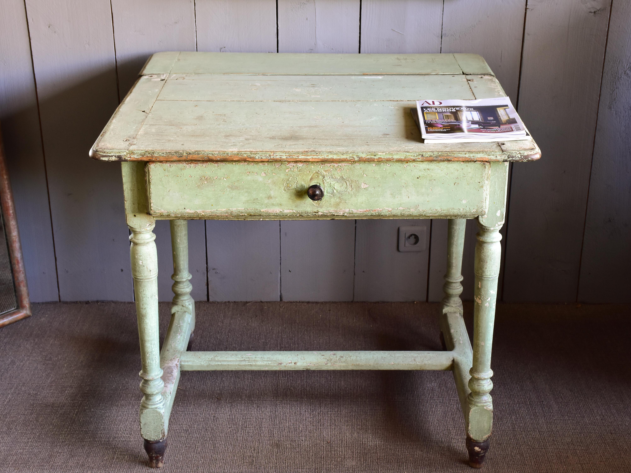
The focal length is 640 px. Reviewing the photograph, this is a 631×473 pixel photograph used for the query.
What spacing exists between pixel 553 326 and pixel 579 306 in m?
0.18

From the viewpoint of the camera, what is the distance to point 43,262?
2182 mm

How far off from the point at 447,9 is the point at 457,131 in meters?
0.74

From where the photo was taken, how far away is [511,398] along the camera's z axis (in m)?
1.76

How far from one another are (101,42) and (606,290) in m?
1.84

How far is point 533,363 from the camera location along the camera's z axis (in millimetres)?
1905

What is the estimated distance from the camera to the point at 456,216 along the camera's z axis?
52.1 inches

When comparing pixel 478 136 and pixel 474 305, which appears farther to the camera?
pixel 474 305

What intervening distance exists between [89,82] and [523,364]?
156 cm

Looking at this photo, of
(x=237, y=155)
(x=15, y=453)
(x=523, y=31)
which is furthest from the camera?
(x=523, y=31)

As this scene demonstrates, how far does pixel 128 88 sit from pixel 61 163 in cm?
34

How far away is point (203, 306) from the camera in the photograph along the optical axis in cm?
221

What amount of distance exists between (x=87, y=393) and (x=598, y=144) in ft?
5.60

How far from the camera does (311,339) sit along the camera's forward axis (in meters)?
2.04

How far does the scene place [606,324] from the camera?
2.10 meters

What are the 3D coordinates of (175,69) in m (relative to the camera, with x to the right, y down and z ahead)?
(-0.37, -0.44, 1.68)

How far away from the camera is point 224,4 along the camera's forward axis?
1.87 meters

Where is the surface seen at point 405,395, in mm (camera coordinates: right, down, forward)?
(252, 446, 1790)

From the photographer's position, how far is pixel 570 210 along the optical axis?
210 cm

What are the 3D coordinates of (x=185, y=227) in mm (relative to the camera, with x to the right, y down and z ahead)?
(-382, -28, 1889)

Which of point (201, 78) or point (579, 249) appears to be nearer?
point (201, 78)

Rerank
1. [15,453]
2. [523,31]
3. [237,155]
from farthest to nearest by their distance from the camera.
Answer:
[523,31]
[15,453]
[237,155]

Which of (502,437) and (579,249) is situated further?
(579,249)
